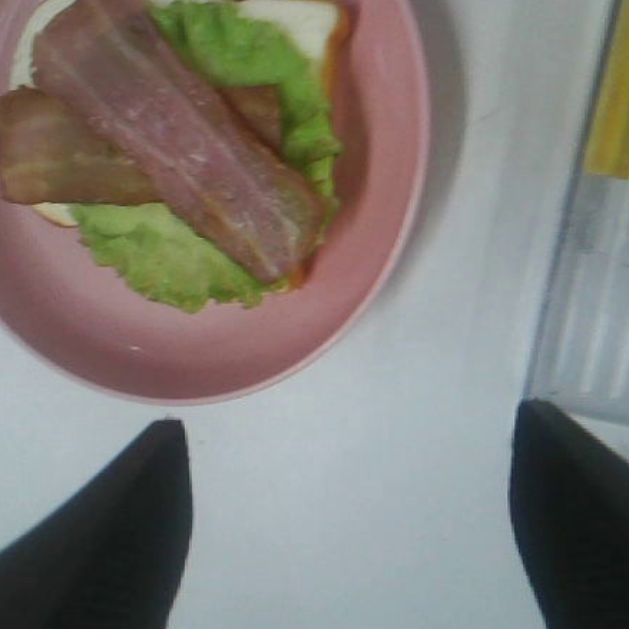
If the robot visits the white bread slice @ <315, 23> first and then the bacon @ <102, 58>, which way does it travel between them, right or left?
left
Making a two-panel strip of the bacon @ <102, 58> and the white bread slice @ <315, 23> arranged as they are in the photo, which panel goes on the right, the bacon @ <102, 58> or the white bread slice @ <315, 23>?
the white bread slice
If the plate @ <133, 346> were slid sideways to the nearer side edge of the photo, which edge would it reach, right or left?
left
